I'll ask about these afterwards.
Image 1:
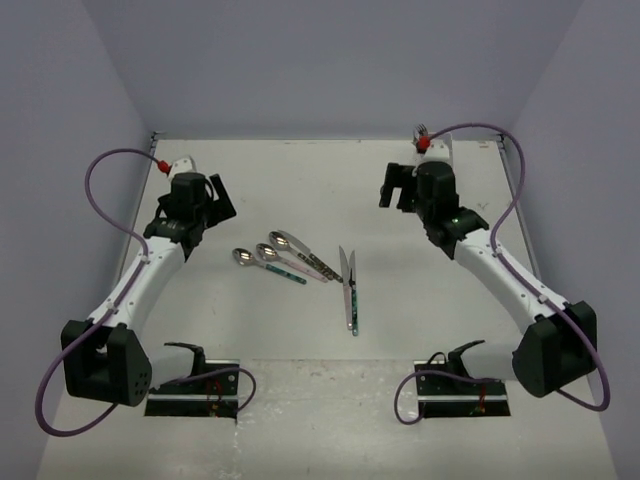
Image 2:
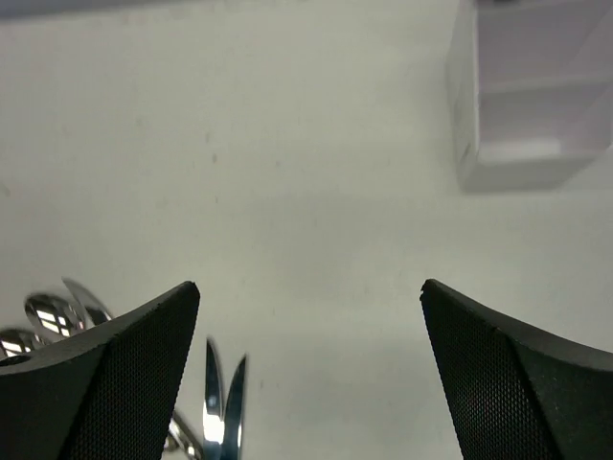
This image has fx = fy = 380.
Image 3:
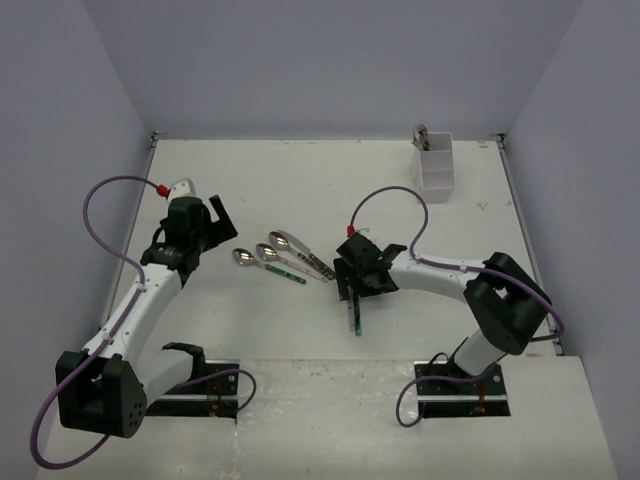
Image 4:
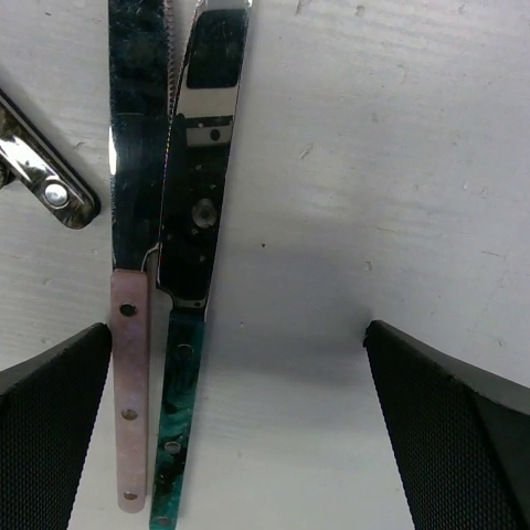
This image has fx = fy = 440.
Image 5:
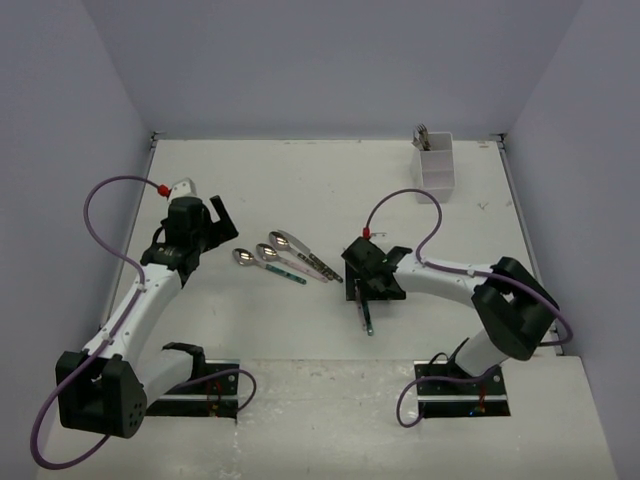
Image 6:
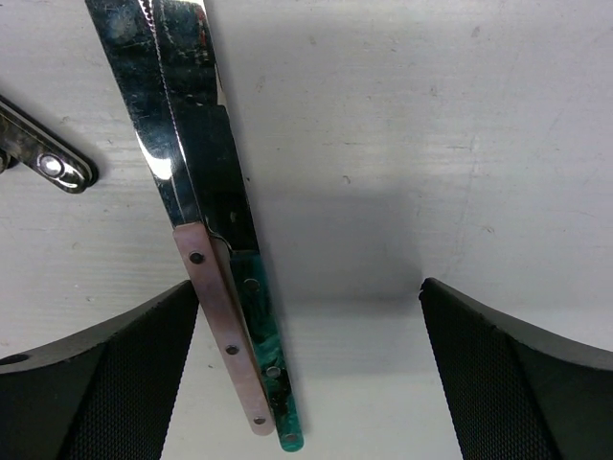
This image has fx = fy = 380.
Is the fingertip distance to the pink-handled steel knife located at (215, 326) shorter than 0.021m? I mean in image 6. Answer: No.
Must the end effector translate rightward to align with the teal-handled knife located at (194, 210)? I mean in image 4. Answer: No.
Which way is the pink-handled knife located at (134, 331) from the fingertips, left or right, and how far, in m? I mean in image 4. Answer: Left 0.035m.
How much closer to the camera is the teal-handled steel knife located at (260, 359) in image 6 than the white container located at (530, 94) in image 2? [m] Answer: 0.110m.
